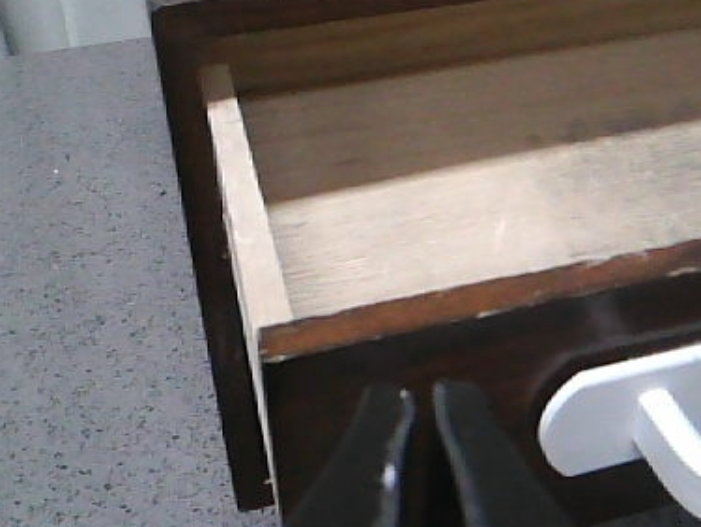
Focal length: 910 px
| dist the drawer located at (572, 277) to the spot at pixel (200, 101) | 14.3cm |
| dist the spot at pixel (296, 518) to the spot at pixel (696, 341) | 13.8cm |
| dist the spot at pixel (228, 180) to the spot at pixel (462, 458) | 17.3cm |
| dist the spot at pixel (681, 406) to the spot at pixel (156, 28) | 17.3cm |
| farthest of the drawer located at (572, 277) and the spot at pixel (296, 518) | The drawer located at (572, 277) |
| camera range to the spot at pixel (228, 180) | 25.1cm |
